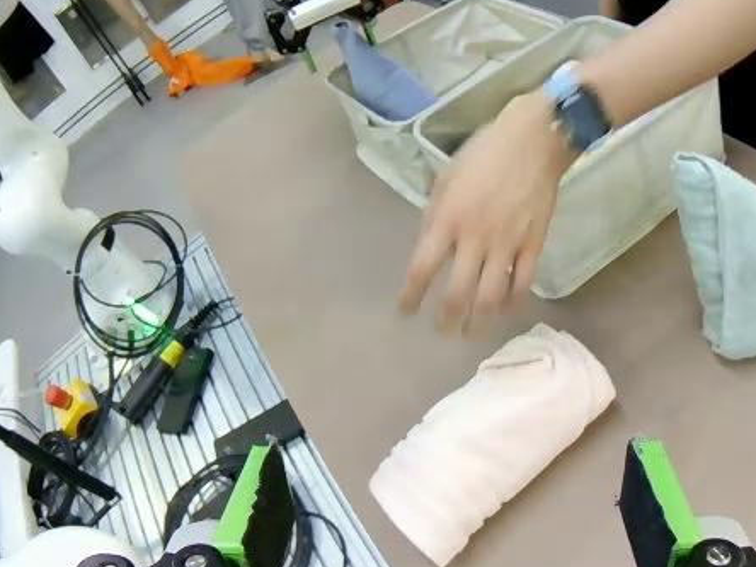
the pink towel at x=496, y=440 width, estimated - 0.10 m
